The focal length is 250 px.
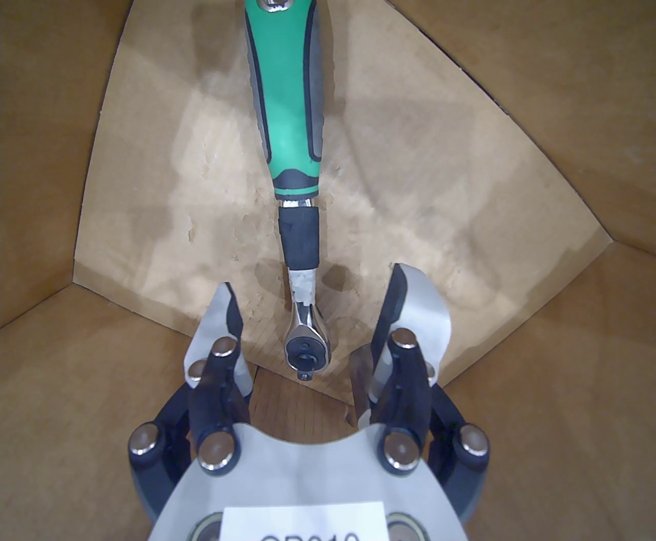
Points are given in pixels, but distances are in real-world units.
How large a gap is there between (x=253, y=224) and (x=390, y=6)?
0.425 feet

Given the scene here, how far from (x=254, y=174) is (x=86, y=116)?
9.0 centimetres

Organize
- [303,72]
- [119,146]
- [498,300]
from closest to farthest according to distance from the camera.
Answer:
[303,72], [119,146], [498,300]

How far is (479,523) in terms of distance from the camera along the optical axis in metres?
0.13

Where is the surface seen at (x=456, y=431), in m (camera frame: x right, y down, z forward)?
(0.041, 0.050, 0.074)

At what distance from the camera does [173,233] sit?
152 millimetres

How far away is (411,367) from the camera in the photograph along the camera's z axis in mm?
76

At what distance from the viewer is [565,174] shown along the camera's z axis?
0.14 m

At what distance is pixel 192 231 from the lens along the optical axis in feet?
0.50

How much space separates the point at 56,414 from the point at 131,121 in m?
0.15

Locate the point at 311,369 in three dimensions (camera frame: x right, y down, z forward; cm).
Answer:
(-0.8, 6.8, 16.6)

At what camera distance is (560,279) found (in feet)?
0.55

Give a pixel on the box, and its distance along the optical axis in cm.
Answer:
(513,103), 11.7 cm

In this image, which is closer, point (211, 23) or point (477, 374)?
point (211, 23)

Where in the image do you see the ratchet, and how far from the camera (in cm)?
(289, 103), 10.0 cm

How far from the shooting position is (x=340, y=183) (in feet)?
0.45

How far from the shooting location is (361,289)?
16.9 centimetres

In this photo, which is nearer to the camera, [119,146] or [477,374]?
[119,146]

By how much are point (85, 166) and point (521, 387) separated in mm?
305
